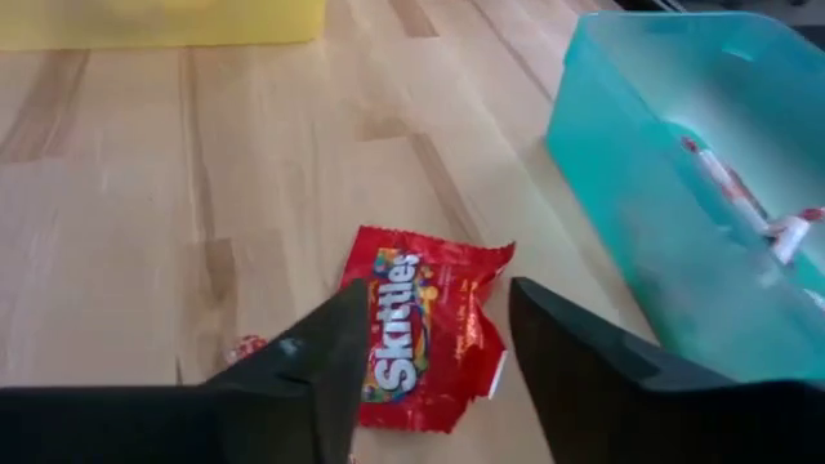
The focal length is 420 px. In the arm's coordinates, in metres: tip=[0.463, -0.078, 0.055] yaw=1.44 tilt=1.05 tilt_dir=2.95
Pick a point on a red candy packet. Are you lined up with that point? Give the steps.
Red candy packet: at (436, 346)
Where the gripper would land if lowered vertically: (427, 372)
Error right in the image ≈ 0.003 m
Error up in the image ≈ 0.009 m
Image right, in the arm's axes = (cos(yaw), sin(yaw)) = (cos(1.44), sin(1.44)) = (0.130, 0.991)
Image up, in the arm's axes = (-sin(yaw), cos(yaw)) = (-0.991, 0.130)
Move = error right × image right + error up × image up = 0.003 × (0.130, 0.991) + 0.009 × (-0.991, 0.130) = (-0.009, 0.004) m
Target = tip + move = (0.463, -0.078) + (-0.009, 0.004) = (0.454, -0.074) m
Length of the move = √((-0.009)² + 0.004²) = 0.010 m
Lined up (within 0.02 m)? 0.010 < 0.02, so yes
